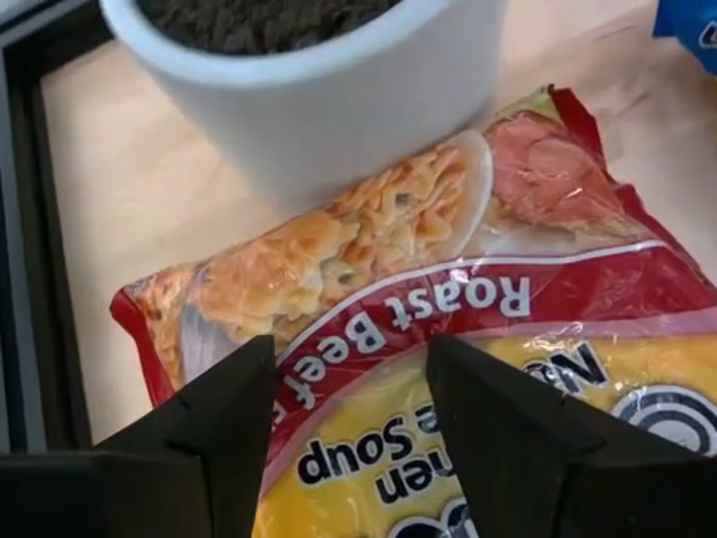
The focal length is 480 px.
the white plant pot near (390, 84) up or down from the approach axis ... Up.
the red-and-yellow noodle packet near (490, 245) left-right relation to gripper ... Right.
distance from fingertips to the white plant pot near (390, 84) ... 59 millimetres.
